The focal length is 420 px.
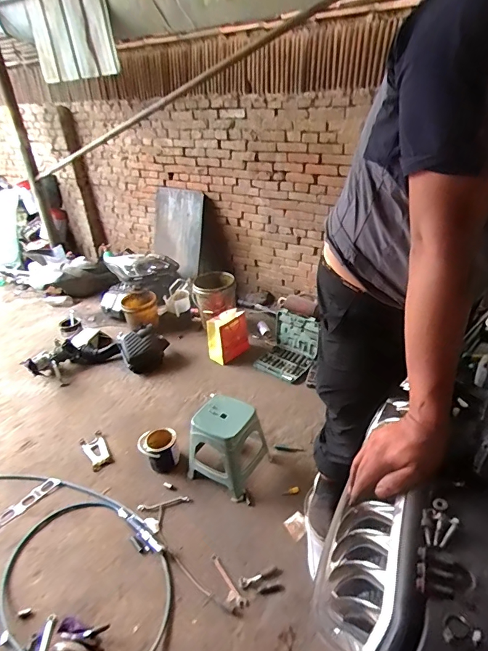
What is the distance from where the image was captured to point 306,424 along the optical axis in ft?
7.255

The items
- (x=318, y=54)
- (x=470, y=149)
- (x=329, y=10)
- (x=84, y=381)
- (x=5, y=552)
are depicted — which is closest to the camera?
(x=470, y=149)

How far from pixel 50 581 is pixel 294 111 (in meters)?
2.765

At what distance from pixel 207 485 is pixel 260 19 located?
252.2cm

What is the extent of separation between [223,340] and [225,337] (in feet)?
0.077

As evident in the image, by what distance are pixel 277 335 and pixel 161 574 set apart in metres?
1.626

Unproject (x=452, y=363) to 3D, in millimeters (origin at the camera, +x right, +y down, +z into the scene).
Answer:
(290, 53, 579)

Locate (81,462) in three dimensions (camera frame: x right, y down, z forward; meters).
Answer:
(-0.806, 0.680, 2.065)

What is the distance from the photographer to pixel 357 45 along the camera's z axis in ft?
7.347

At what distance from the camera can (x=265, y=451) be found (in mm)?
1968

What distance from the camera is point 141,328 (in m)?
2.787

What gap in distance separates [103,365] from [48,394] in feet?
1.222

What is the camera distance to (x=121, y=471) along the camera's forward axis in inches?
79.44

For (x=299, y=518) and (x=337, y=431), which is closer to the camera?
(x=337, y=431)

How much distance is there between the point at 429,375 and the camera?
1.913 ft

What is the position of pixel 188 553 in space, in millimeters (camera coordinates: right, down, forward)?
(-221, 903, 1645)

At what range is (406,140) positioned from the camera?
553 millimetres

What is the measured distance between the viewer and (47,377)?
105.91 inches

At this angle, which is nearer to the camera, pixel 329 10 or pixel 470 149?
pixel 470 149

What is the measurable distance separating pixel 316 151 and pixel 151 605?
253.7 centimetres

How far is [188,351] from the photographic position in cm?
280.0

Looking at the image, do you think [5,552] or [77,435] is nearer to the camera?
[5,552]

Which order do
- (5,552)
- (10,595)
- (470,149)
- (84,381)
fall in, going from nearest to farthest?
(470,149), (10,595), (5,552), (84,381)
